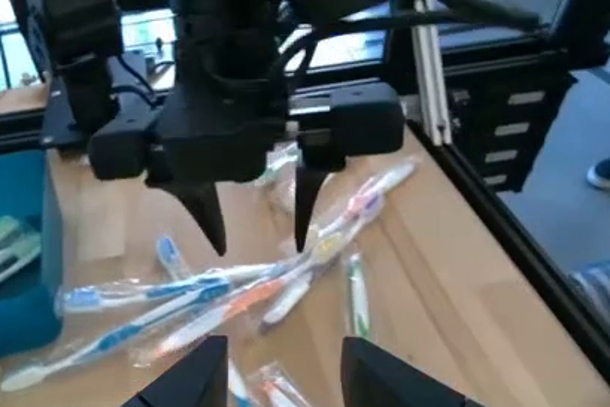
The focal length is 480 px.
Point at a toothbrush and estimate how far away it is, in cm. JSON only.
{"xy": [33, 373], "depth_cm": 36.4}
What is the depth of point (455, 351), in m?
0.356
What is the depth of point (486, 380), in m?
0.339
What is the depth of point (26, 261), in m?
0.431
